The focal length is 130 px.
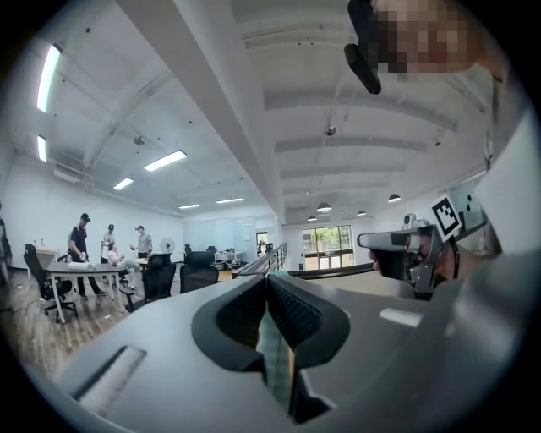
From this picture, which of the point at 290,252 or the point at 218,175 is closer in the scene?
the point at 218,175

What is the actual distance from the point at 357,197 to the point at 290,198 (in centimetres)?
379.7

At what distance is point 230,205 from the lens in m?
6.179

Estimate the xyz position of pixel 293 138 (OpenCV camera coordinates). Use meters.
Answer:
(0.717, -2.073, 3.139)

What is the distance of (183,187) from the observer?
192.79 inches

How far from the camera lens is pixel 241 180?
5058 mm

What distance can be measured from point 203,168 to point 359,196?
7637mm

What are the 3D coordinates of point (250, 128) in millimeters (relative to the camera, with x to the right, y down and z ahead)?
(-174, -882, 1169)

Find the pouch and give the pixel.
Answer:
[272,356]

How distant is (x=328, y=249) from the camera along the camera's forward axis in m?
5.834

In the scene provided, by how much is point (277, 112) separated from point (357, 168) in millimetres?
4053

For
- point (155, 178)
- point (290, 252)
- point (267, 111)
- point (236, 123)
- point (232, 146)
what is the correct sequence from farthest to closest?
point (290, 252) → point (155, 178) → point (267, 111) → point (232, 146) → point (236, 123)

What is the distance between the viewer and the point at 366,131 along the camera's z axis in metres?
2.687

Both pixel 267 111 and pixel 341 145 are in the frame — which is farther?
pixel 341 145

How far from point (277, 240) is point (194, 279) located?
14.785ft

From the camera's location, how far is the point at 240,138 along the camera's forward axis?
1035mm

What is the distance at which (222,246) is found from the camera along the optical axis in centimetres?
573.5

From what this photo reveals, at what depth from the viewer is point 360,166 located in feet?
14.095
